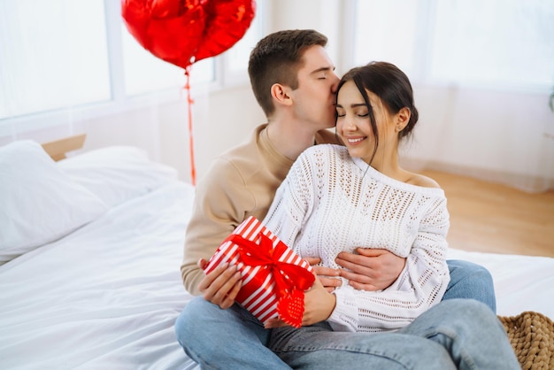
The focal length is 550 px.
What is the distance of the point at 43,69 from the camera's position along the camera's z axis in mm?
2129

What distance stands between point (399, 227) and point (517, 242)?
1854 millimetres

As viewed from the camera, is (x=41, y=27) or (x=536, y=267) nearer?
(x=536, y=267)

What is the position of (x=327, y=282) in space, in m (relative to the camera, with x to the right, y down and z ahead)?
(0.12, 0.23, 1.32)

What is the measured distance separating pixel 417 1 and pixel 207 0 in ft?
7.09

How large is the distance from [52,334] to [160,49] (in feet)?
3.68

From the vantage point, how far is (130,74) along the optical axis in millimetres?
2746

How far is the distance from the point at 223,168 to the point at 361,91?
419mm

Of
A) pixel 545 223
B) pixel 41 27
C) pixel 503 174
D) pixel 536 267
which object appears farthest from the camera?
pixel 503 174

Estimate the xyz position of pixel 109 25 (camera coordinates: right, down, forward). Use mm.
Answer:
(-776, -739, 2535)

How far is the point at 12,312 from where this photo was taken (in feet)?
4.78

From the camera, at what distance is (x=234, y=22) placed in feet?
6.97

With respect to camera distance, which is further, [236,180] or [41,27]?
[41,27]

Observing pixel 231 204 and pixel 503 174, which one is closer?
pixel 231 204

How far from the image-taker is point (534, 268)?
1.72 m

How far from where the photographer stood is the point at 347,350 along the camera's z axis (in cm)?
112

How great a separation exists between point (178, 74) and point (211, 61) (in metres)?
0.51

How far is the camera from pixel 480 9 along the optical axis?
3539 millimetres

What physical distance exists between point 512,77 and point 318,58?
8.23 ft

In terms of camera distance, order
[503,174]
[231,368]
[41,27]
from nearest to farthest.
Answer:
[231,368] < [41,27] < [503,174]

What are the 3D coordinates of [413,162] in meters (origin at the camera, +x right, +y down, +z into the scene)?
(1.00, -0.16, 3.99)

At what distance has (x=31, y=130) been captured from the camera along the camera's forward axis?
2.20 m

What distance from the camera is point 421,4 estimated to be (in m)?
3.72
